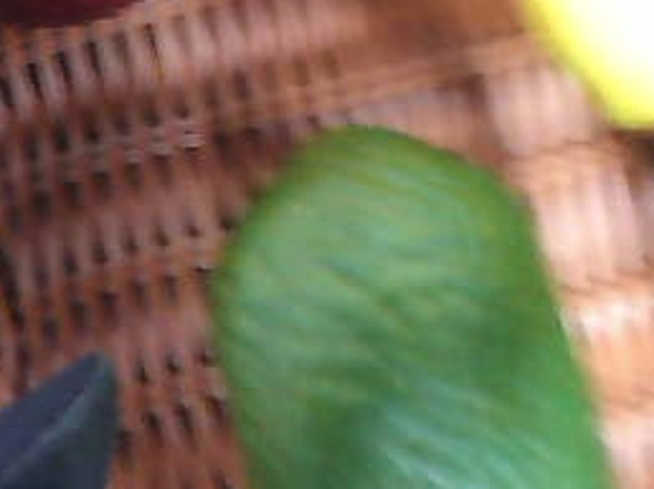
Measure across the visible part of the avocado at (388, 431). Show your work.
Actual span ≈ 4.8 cm
Opposite edges: (246, 471), (586, 377)
Span in pixels = √((586 − 246)² + (471 − 377)²) = 353 px
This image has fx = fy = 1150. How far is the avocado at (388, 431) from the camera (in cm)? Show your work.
Depth = focal length × actual span ÷ span in pixels = 1150 × 4.8 ÷ 353 = 15.6 cm
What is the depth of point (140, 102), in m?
0.205
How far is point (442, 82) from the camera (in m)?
0.207
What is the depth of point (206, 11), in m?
0.208
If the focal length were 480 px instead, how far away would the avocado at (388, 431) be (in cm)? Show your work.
Depth = focal length × actual span ÷ span in pixels = 480 × 4.8 ÷ 353 = 6.5 cm
